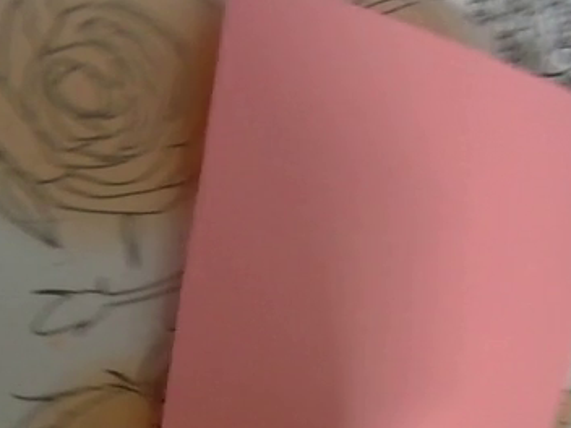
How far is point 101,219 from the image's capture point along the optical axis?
6.6cm

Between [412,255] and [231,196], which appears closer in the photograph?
[231,196]

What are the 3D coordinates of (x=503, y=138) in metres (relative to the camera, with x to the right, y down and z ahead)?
(0.037, -0.013, 0.107)

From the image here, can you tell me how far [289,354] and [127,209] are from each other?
0.102ft

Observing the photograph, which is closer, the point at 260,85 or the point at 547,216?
the point at 260,85

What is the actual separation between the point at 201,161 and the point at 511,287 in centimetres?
7.4

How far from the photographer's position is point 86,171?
6.4 centimetres

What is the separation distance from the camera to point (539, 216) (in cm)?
12.1

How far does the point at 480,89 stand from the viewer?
3.93 inches

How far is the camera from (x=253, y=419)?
84 millimetres

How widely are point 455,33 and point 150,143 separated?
0.171 feet

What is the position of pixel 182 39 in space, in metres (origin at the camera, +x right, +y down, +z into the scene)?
(-0.010, -0.018, 0.068)

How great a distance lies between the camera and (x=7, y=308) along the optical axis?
0.062 metres

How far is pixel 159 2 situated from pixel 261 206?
0.025 meters

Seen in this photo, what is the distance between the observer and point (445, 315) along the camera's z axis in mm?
107

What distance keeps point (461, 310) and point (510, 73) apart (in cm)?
4.1

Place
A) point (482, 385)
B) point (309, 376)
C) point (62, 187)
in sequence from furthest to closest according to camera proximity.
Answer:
point (482, 385) → point (309, 376) → point (62, 187)

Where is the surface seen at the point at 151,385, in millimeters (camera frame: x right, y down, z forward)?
(-16, 20, 75)

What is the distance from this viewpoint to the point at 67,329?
67 millimetres

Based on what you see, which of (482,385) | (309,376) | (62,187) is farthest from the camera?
(482,385)

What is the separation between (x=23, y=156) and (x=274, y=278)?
0.109ft

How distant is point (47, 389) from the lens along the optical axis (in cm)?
6.7

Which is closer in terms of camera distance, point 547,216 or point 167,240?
point 167,240
